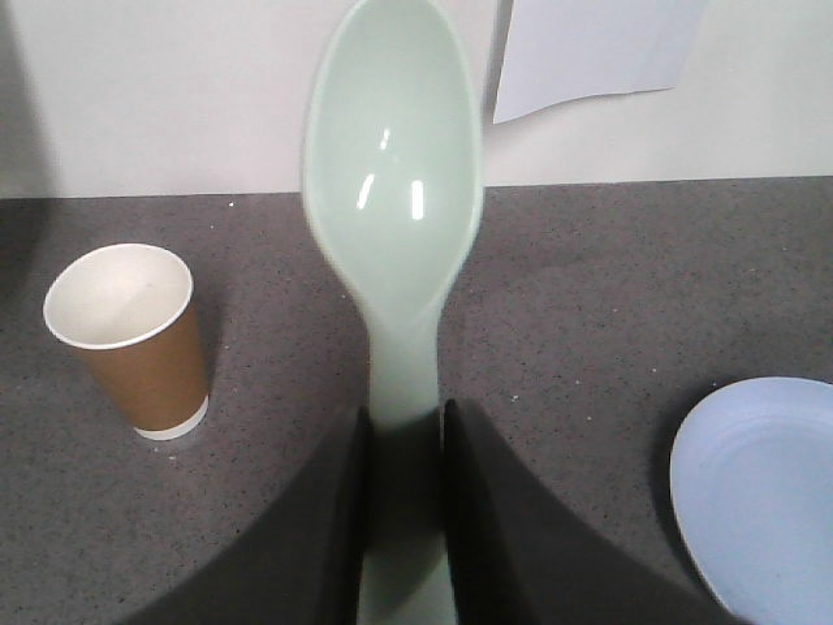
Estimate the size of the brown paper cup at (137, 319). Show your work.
Real span ~ 13.9 cm
Edge pixels: (82, 256), (208, 402)
Apparent span = sqrt((208 - 82)**2 + (402 - 256)**2) = 193 px
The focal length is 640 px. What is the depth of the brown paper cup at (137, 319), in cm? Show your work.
Distance = focal length * real span / apparent span = 640 * 13.9 / 193 = 46.1 cm
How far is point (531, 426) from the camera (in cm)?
49.2
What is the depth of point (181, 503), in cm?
44.5
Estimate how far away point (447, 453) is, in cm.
10.7
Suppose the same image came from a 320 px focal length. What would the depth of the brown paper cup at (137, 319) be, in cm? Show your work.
Distance = focal length * real span / apparent span = 320 * 13.9 / 193 = 23.0 cm
